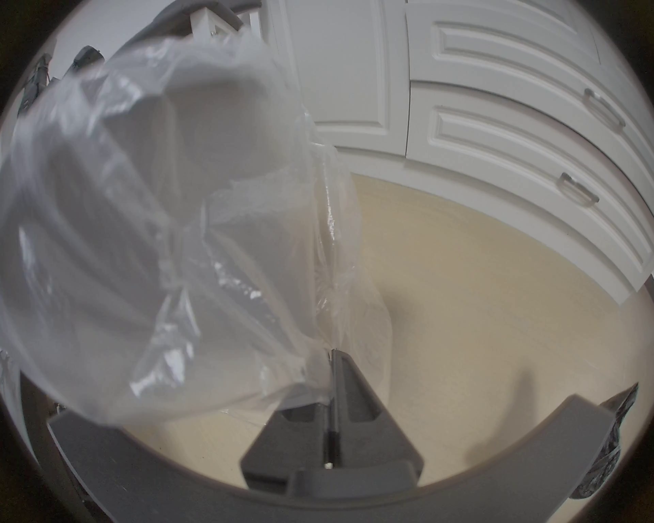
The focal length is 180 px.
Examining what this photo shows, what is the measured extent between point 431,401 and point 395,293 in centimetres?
14.2

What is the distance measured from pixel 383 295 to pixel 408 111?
0.391m

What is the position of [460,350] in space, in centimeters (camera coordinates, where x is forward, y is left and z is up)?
(16.9, -16.0, -10.7)

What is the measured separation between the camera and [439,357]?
169 mm

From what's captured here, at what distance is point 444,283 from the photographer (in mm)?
233

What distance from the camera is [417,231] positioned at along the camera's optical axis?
315mm

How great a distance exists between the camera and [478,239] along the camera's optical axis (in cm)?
28.2

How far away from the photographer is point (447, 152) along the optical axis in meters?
0.299

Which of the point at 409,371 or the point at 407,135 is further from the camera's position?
the point at 407,135

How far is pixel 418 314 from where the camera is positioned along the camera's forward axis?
21.0 centimetres

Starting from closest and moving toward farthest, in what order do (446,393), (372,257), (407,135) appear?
(446,393) < (372,257) < (407,135)

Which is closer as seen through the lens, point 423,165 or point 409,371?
point 409,371

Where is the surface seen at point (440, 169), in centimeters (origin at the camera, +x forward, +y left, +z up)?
(34.0, -26.3, 21.6)

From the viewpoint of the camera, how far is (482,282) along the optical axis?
0.728 feet

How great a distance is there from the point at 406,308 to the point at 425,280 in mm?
58

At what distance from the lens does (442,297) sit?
21.9 centimetres

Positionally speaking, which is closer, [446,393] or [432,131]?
[446,393]

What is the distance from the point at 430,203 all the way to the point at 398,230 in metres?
0.146

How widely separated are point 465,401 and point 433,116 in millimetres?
478

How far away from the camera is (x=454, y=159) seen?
29.7 centimetres

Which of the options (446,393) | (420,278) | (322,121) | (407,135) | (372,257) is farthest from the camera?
(322,121)

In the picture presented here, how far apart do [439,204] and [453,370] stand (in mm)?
360

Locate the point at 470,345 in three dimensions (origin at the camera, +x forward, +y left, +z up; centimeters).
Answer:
(16.9, -17.7, -10.4)
